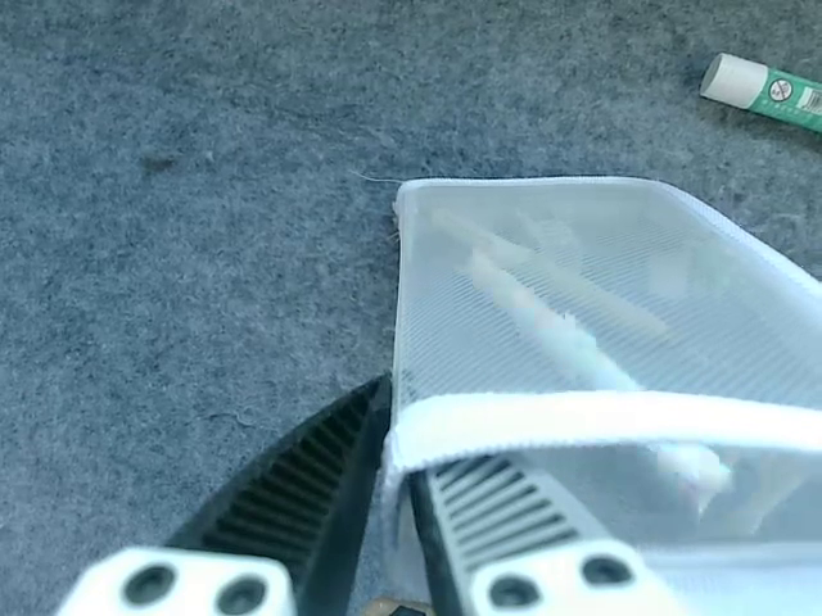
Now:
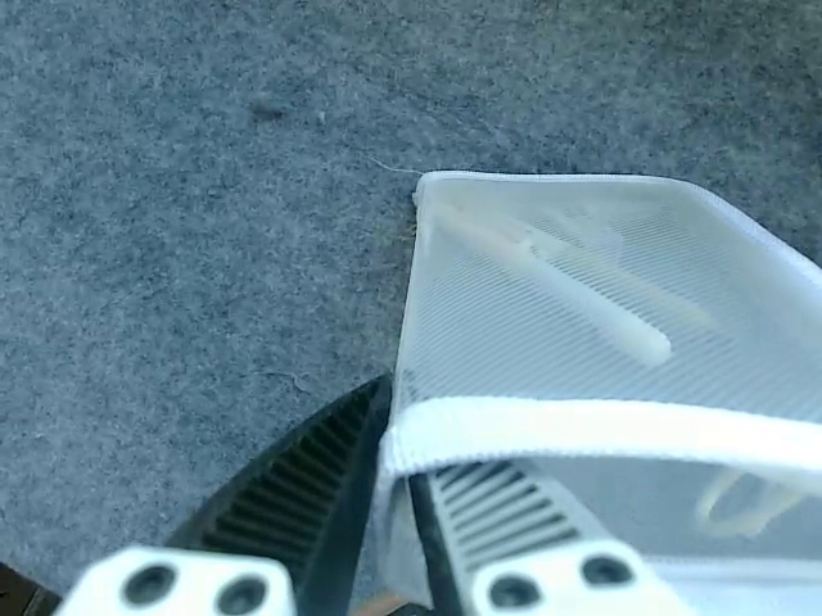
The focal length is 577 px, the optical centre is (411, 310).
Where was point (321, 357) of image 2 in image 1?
[258, 388]
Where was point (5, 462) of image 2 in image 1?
out of view
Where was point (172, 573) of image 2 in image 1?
on the gripper
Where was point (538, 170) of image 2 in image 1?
[428, 161]
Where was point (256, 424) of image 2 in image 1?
[209, 468]
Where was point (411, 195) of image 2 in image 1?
[312, 212]
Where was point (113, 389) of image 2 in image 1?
[64, 464]
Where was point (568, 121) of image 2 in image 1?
[446, 108]
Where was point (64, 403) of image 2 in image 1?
[20, 489]
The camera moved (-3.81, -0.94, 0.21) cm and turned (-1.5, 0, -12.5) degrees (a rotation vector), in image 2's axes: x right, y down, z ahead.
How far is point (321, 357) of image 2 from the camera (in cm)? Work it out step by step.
Same point in image 1: (258, 388)
Lens distortion: small
Corrected for the turn = (258, 388) rotated by (1.5, 0, 12.5) degrees = (247, 338)
Parallax in x = 247 - 321 = -74 px
Pixels from centre = 247 - 411 = -164 px
Depth = (focal length * move right - pixels from centre * move ahead) / parallax = (577 * (-3.81) - (-164) * 0.21) / (-74) = (-2198.37 - (-34.44)) / (-74) = -2163.93 / (-74) = 29.2 cm
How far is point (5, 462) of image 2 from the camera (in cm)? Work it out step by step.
Same point in image 1: out of view, so can't triangulate
Depth by eye: about 29.8 cm
